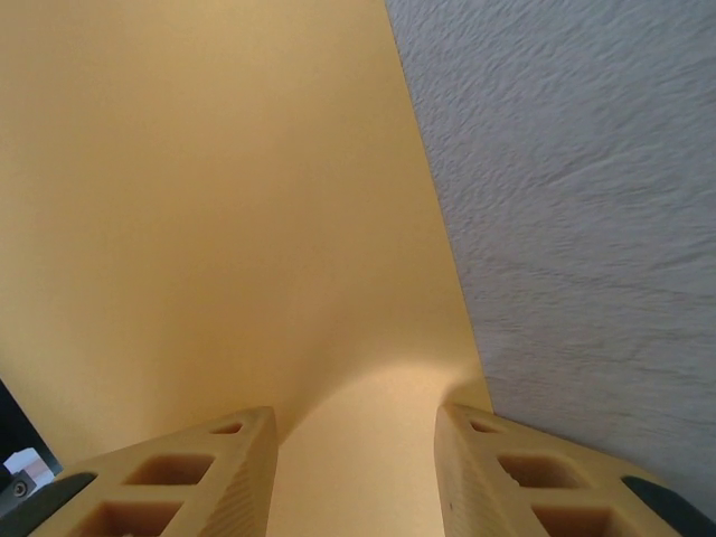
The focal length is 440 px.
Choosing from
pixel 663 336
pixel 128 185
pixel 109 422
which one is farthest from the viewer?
pixel 109 422

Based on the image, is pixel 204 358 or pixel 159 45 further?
pixel 204 358

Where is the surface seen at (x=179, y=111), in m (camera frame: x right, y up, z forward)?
(-0.037, 0.033, 0.093)

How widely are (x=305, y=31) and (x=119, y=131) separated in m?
0.06

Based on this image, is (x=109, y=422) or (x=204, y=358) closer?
(x=204, y=358)

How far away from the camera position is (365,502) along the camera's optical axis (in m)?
0.11

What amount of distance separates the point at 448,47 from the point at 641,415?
0.201 feet

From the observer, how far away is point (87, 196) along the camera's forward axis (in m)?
0.11

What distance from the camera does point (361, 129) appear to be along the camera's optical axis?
0.08 meters

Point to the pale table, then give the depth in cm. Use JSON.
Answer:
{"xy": [582, 224], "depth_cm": 6.0}

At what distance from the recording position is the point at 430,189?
2.89 inches

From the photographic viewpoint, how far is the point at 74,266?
0.406 ft

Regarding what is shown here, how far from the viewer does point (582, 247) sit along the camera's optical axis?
6.2 cm

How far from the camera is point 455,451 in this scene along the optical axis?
3.08 inches

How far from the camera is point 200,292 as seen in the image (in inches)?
4.30

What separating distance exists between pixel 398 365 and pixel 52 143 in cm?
10.3

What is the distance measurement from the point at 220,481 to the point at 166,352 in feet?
0.22

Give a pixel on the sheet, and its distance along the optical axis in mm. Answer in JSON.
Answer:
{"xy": [224, 201], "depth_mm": 97}

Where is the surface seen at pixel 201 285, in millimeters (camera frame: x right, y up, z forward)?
(-38, -5, 108)
